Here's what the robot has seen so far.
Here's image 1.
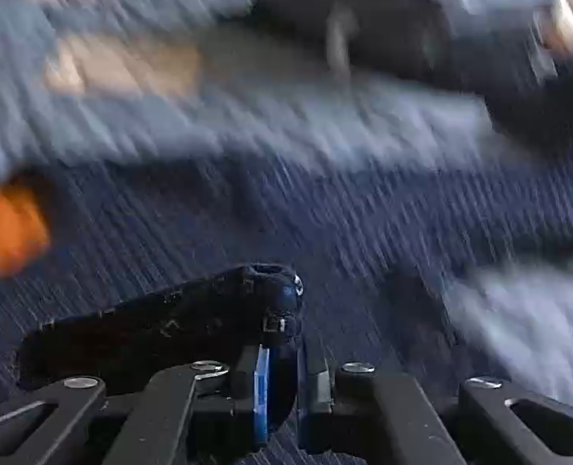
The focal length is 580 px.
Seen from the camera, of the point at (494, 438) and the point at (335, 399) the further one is the point at (335, 399).
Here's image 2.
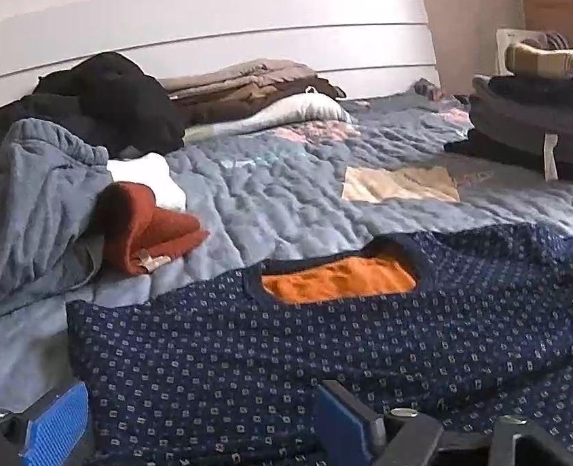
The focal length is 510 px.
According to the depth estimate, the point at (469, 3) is 1843 mm from the camera.
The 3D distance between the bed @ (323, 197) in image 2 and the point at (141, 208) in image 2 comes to 317 mm.
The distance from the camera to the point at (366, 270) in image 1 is 334 mm.
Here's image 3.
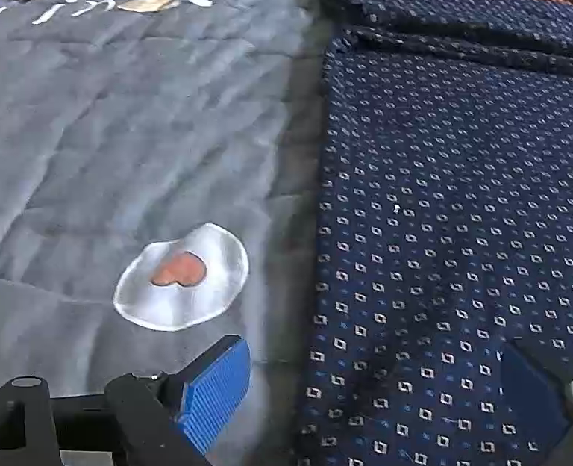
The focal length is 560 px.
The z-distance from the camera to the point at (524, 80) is 406 mm.
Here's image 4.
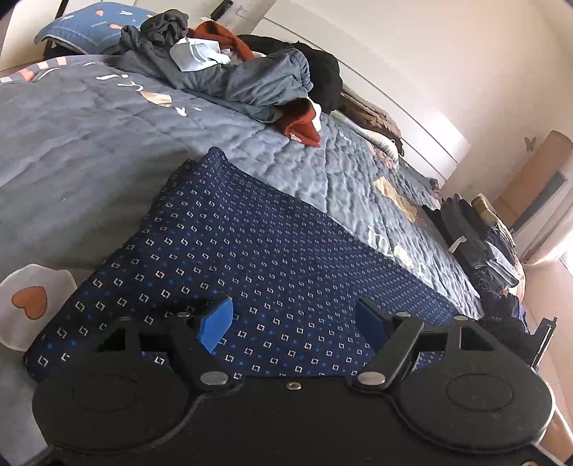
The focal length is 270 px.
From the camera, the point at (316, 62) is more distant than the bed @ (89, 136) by 967 mm.
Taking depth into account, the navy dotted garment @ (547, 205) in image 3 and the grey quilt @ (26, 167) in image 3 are 318 mm apart.
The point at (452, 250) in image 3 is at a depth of 261 mm.
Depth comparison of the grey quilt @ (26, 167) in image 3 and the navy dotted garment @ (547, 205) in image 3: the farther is the grey quilt.
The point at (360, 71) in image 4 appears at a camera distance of 1398 mm.
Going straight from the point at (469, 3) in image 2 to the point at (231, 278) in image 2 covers 1888 mm.
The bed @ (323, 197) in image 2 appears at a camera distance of 750 mm.
